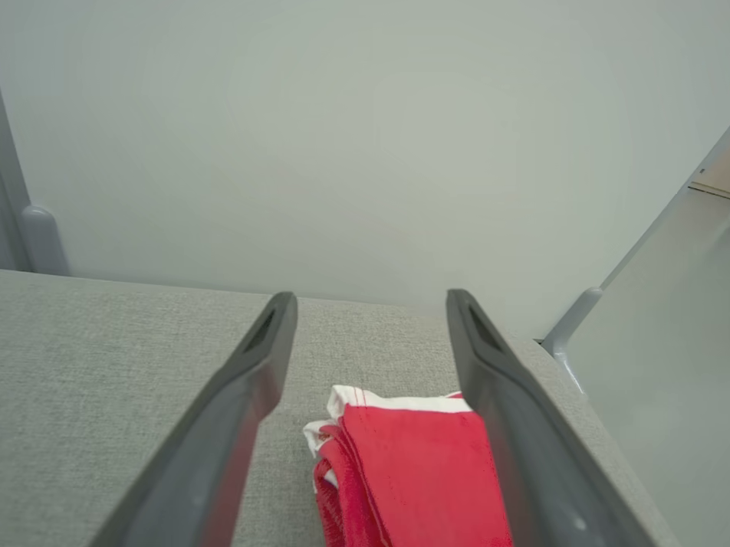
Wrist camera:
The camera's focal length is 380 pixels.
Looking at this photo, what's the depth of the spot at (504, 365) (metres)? around 0.081 metres
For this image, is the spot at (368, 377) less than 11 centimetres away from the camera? no
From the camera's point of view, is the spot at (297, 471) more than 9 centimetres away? yes
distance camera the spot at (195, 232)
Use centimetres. around 55.3 centimetres
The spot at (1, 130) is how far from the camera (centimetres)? around 42.9 centimetres
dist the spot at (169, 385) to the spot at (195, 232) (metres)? around 0.379 metres
